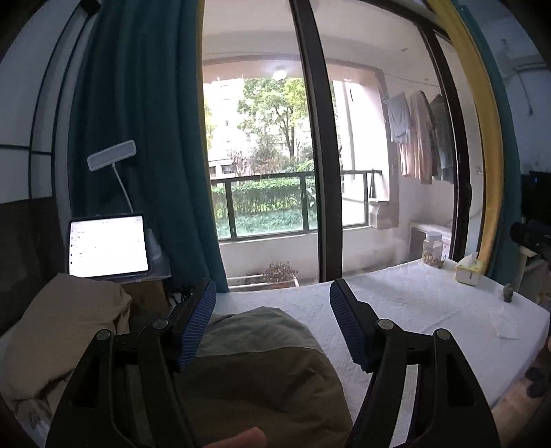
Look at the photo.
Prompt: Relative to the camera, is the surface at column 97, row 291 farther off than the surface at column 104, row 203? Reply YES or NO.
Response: NO.

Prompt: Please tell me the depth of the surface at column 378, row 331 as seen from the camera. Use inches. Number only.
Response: 2.7

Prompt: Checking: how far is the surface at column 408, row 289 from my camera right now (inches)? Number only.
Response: 19.2

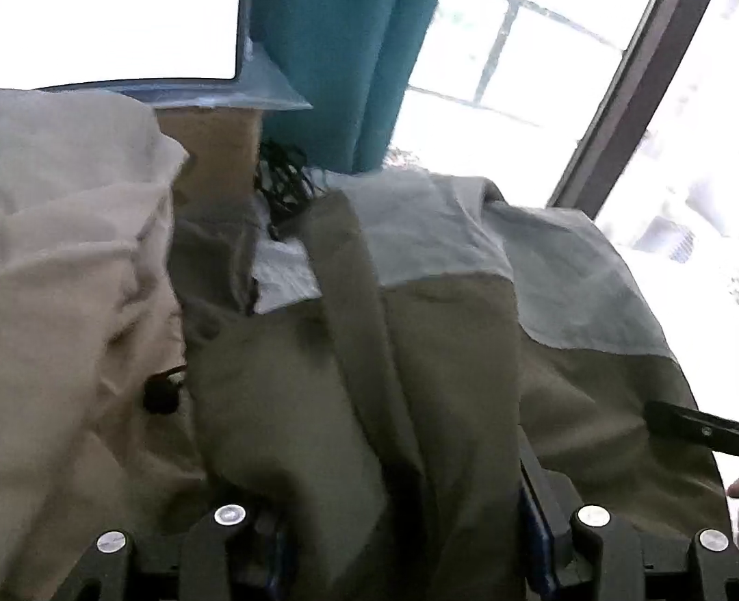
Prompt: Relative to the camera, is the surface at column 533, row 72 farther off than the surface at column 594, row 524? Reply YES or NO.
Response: YES.

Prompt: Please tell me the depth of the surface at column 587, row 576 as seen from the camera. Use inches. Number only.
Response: 2.3

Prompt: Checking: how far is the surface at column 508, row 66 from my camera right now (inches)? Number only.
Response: 65.5

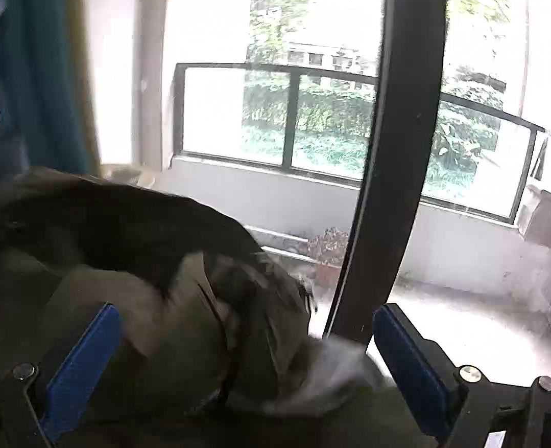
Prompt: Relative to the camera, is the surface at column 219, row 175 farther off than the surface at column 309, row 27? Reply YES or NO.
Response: YES.

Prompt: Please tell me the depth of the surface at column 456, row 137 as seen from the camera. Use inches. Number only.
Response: 56.8

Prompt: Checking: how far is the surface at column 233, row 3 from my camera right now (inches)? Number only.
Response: 57.5

